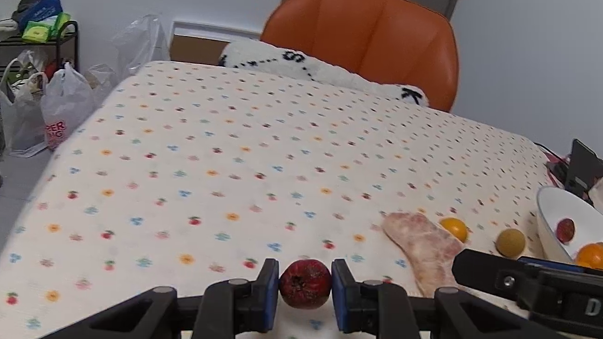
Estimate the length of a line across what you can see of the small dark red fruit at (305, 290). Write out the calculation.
Real span ≈ 2.1 cm
Edges: (305, 259), (305, 309)
Span in pixels = 309 - 259 = 50 px
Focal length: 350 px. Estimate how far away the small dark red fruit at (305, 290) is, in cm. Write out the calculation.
Depth = focal length · real span / span in pixels = 350 · 2.1 / 50 = 14.7 cm
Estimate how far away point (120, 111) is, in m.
0.288
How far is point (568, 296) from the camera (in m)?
0.102
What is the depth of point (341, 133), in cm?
36.8
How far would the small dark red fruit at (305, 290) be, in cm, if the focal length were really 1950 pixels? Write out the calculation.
Depth = focal length · real span / span in pixels = 1950 · 2.1 / 50 = 81.9 cm
